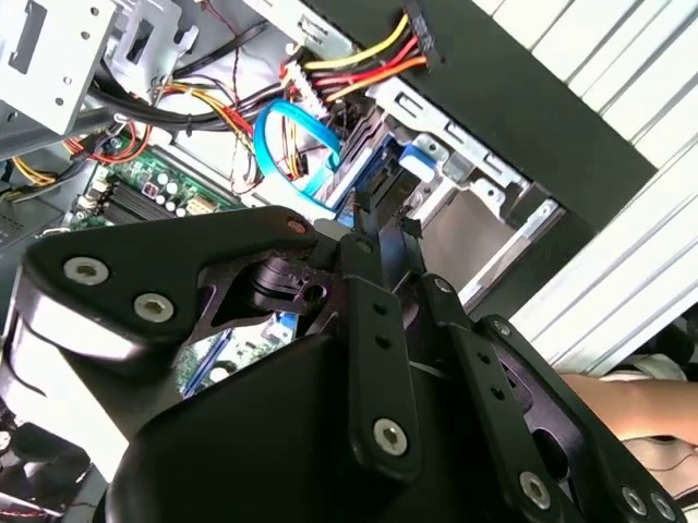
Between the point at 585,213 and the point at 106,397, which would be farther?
the point at 585,213

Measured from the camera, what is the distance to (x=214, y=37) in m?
0.32

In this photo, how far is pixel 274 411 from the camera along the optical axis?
6.9 centimetres

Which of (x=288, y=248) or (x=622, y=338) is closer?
(x=288, y=248)

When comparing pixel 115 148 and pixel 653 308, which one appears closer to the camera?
pixel 115 148

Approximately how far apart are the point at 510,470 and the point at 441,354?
0.04 meters

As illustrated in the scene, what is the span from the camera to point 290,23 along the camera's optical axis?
0.17 m

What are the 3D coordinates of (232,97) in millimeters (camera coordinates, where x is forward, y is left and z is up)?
(318, 85, 120)

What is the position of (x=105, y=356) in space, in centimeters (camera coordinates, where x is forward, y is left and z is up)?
(6.6, 3.7, -1.5)

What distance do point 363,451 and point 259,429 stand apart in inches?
0.64

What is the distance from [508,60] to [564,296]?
1.033 ft

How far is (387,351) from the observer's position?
0.08 m

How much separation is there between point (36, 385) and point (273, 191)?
0.30 meters

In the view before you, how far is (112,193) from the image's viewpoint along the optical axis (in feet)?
1.14

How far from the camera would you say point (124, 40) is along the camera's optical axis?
10.40 inches

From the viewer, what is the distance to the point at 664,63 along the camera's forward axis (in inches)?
12.88

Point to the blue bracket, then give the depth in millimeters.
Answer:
(419, 167), 195 millimeters

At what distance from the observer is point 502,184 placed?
7.54 inches
